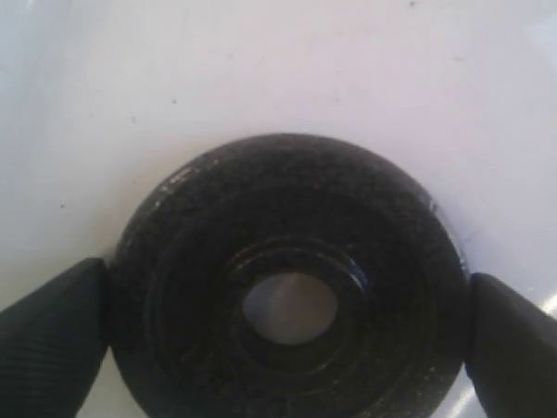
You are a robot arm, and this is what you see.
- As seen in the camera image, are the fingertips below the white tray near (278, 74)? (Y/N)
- Y
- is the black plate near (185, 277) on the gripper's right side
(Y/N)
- N
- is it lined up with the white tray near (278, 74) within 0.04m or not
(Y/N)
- N
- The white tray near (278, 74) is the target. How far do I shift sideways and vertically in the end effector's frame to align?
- left 0.003m and up 0.063m
